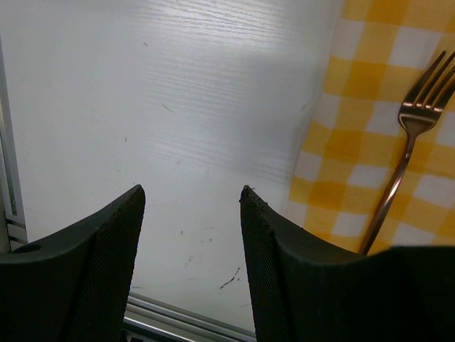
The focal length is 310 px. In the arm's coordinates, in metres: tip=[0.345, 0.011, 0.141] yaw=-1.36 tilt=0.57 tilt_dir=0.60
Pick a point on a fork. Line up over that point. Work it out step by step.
Fork: pixel (422, 107)
Where the gripper would land: (232, 122)
Offset right in the image ~ 0.139 m
Offset up in the image ~ 0.023 m
Image right, in the arm's axes = (cos(yaw), sin(yaw)) = (cos(-1.36), sin(-1.36)) = (0.209, -0.978)
Image up, in the arm's axes = (-sin(yaw), cos(yaw)) = (0.978, 0.209)
Move = offset right * image right + offset up * image up = 0.139 * (0.209, -0.978) + 0.023 * (0.978, 0.209) = (0.052, -0.131) m
Goal = tip + move = (0.345, 0.011) + (0.052, -0.131) = (0.397, -0.120) m
Distance to move = sqrt(0.052**2 + (-0.131)**2) = 0.141 m
Lined up already (within 0.02 m)? 0.141 >= 0.02, so no
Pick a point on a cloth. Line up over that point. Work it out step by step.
Cloth: pixel (396, 24)
Where the gripper would land: (232, 122)
Offset right in the image ~ 0.109 m
Offset up in the image ~ 0.078 m
Image right, in the arm's axes = (cos(yaw), sin(yaw)) = (cos(-1.36), sin(-1.36)) = (0.209, -0.978)
Image up, in the arm's axes = (-sin(yaw), cos(yaw)) = (0.978, 0.209)
Move = offset right * image right + offset up * image up = 0.109 * (0.209, -0.978) + 0.078 * (0.978, 0.209) = (0.099, -0.090) m
Goal = tip + move = (0.345, 0.011) + (0.099, -0.090) = (0.444, -0.079) m
Distance to move = sqrt(0.099**2 + (-0.090)**2) = 0.134 m
Lined up already (within 0.02 m)? 0.134 >= 0.02, so no
